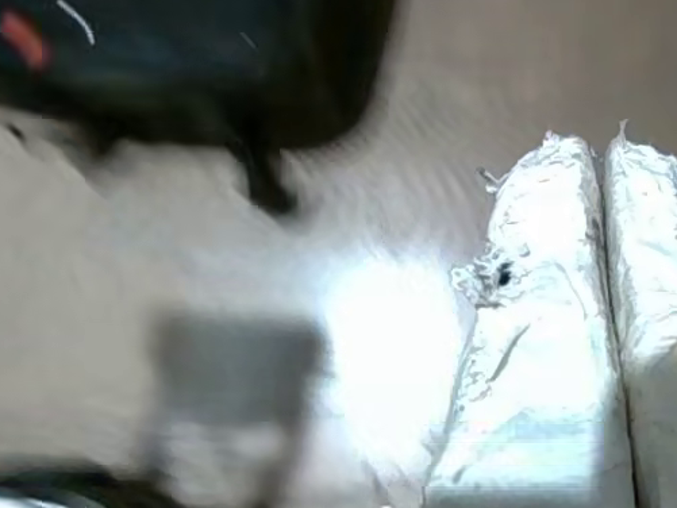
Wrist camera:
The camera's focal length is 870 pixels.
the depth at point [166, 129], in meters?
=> 0.730 m.
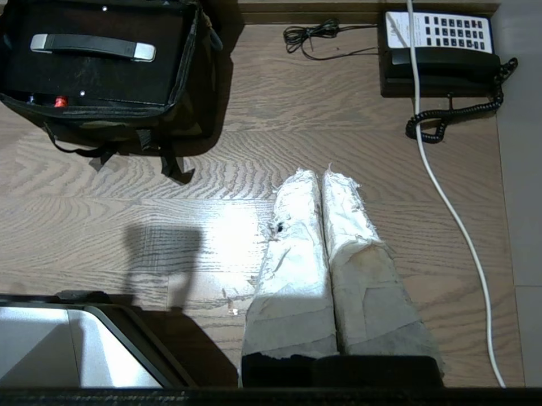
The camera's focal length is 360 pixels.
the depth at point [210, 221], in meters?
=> 0.679 m.
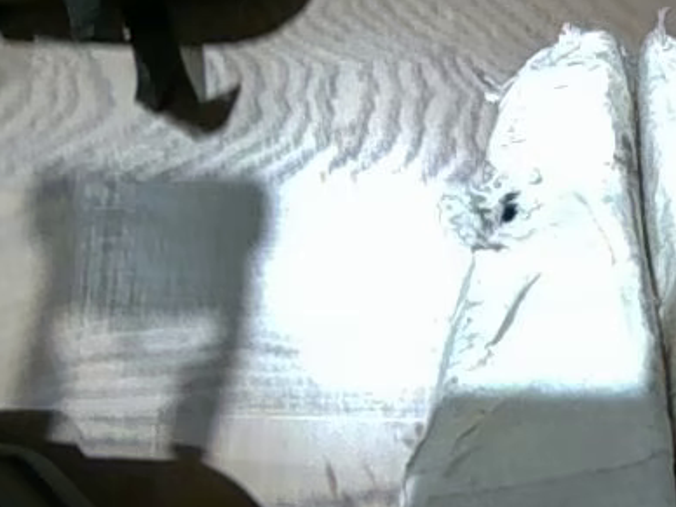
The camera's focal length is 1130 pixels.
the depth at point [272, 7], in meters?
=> 0.697 m.
